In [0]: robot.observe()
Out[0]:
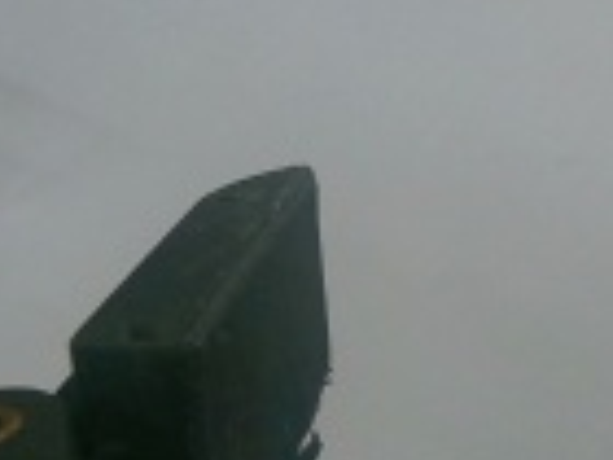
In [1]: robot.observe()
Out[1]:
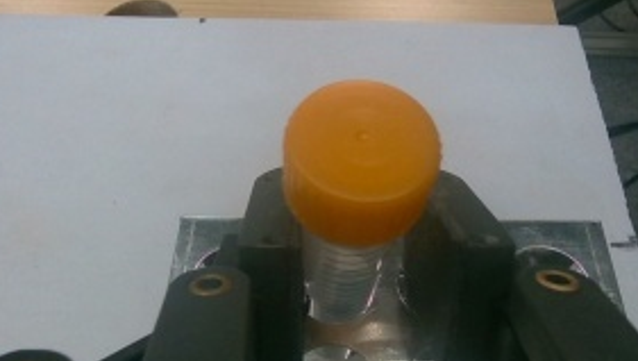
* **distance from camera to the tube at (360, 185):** 58mm
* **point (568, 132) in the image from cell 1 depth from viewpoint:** 223mm
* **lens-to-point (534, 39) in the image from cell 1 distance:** 257mm
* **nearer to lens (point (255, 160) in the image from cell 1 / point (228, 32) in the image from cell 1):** point (255, 160) in the image from cell 1
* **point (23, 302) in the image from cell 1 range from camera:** 188mm
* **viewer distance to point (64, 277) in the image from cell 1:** 193mm
